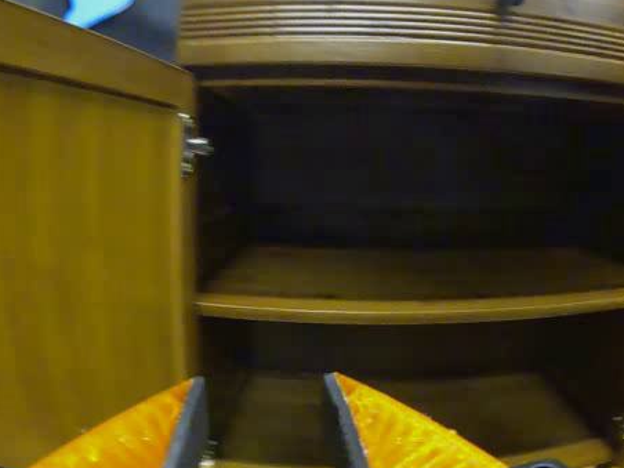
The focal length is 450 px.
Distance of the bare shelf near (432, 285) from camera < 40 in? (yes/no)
yes
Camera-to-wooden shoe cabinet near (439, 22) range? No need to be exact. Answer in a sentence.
From where the picture was taken, the wooden shoe cabinet near (439, 22) is about 12 in away.
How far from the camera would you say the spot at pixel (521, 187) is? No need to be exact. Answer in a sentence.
Relative to the camera, the spot at pixel (521, 187) sits at a depth of 28 in.
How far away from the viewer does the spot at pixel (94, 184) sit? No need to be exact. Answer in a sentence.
In this image, the depth of the spot at pixel (94, 184) is roughly 9 in.
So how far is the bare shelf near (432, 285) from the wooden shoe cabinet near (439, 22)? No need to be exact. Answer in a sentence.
As the crow flies, the bare shelf near (432, 285) to the wooden shoe cabinet near (439, 22) is 11 in.
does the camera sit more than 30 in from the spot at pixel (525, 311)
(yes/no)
no
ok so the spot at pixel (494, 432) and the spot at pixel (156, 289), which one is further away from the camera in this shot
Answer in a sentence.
Of the spot at pixel (494, 432) and the spot at pixel (156, 289), the more remote from the camera is the spot at pixel (494, 432).
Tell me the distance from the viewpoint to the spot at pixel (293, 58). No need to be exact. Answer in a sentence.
The range from the camera to the spot at pixel (293, 58) is 12 in.
